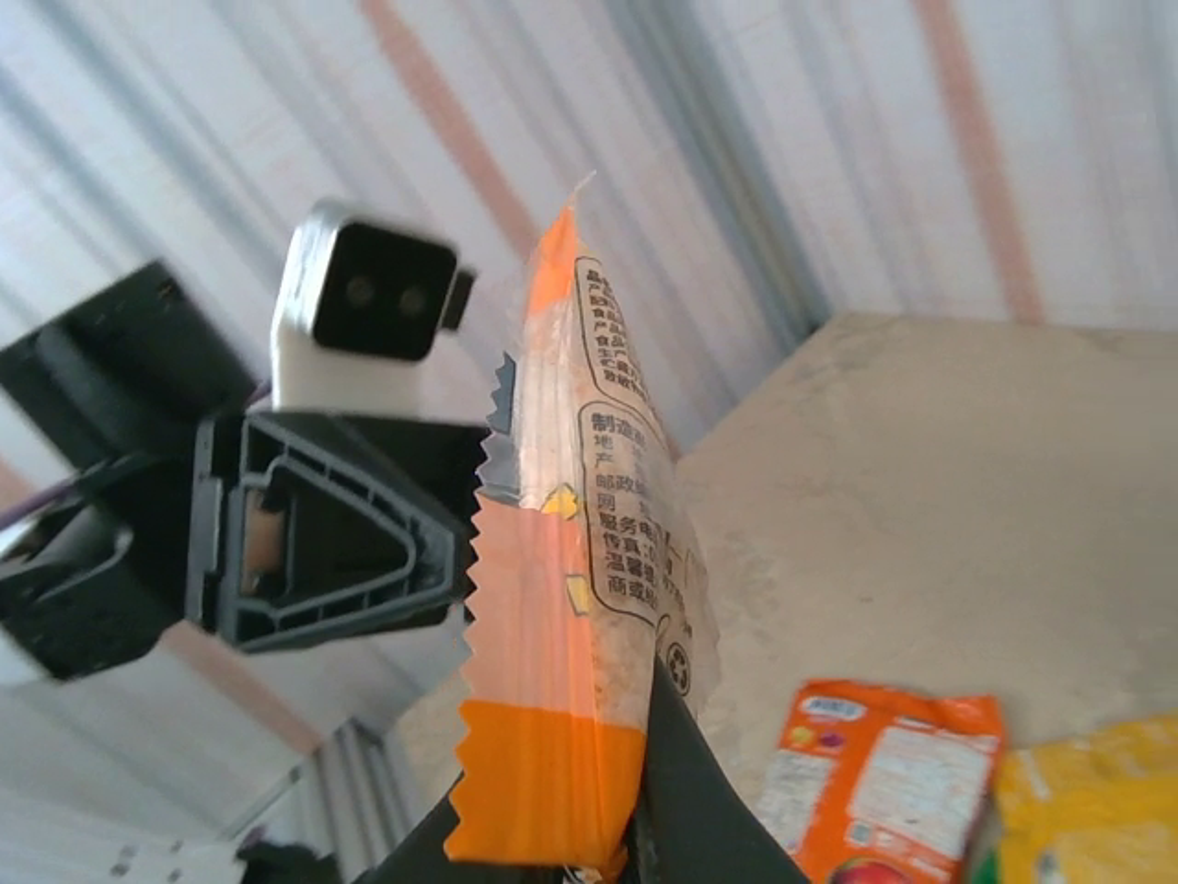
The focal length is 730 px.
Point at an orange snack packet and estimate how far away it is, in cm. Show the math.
Location: (880, 772)
Opposite edges: (768, 773), (984, 798)
Size in the image = √((984 - 768)² + (798 - 773)²) = 217 px
True size ≈ 12.4 cm
Distance = focal length · true size / size in the image = 730 · 12.4 / 217 = 41.7 cm
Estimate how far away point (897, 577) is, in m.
0.545
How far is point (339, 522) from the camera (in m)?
0.203
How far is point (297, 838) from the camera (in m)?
0.690
